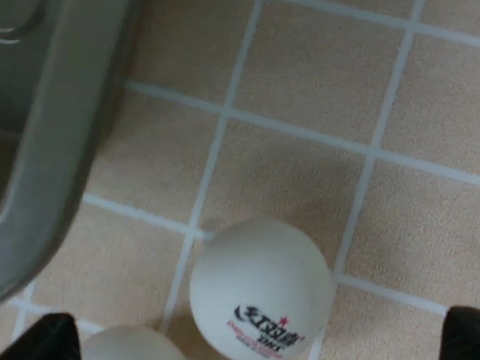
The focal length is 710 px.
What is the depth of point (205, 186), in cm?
22.8
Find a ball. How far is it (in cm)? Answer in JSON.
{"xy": [261, 277], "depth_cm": 18.6}
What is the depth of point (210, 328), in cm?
19.3
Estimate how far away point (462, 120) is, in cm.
21.4
